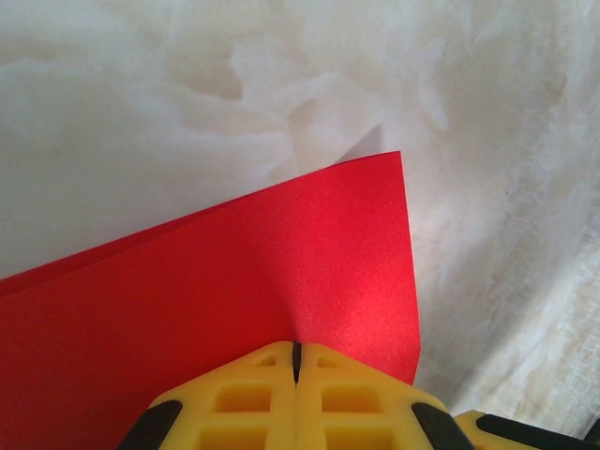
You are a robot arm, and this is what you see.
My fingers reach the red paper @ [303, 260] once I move 0.1 centimetres to the right, 2.7 centimetres up and 0.6 centimetres forward.
